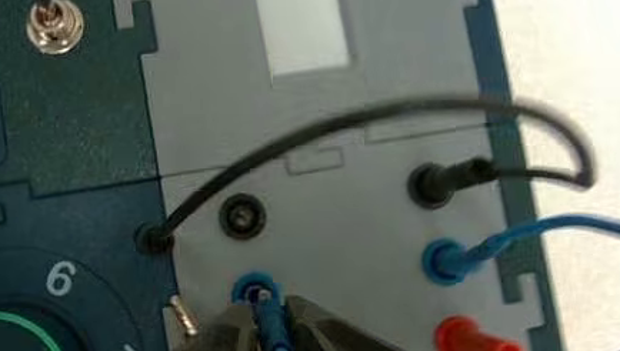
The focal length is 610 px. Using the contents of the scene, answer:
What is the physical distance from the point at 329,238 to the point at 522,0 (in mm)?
178

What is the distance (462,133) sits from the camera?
190 millimetres

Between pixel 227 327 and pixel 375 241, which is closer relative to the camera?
pixel 227 327

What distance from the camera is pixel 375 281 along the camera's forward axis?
0.586ft

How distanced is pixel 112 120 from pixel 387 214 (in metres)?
0.085

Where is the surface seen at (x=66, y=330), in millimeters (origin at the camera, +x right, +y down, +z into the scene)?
(-68, 43, 160)

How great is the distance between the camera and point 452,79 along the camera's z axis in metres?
0.191

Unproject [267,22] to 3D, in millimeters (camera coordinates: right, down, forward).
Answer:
(-13, -46, 185)

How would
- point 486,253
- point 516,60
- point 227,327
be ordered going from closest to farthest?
point 227,327, point 486,253, point 516,60

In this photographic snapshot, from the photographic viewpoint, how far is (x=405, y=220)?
0.183m

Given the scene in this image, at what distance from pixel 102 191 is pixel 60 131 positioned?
2.1 cm

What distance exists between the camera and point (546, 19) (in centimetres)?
29.8

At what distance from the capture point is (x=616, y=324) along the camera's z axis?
0.929 feet

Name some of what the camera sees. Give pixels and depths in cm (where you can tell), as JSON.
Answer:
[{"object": "nearer-row blue socket", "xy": [257, 286]}, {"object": "empty black socket", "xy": [242, 216], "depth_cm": 17.4}, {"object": "box", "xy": [349, 187], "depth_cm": 18.1}]

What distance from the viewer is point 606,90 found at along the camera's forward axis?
0.298 metres

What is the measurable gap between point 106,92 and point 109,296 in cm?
5.9

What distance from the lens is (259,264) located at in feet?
0.570

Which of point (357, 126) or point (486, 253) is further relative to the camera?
point (357, 126)
